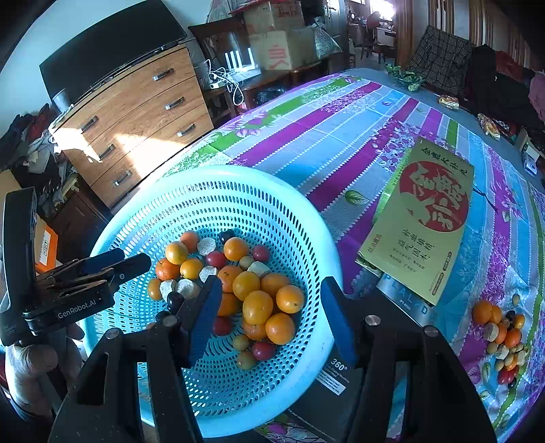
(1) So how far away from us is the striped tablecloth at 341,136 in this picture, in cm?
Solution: 48.2
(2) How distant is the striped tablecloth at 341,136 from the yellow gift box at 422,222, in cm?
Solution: 35.2
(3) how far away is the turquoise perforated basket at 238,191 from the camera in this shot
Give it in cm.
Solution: 30.2
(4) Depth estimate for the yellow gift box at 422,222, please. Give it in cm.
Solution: 21.2
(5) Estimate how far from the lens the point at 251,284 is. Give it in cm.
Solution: 25.1
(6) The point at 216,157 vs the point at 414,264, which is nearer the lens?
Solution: point at 414,264
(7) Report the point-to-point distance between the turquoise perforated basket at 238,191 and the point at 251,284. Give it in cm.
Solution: 13.5
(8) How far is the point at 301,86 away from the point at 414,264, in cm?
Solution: 80.1
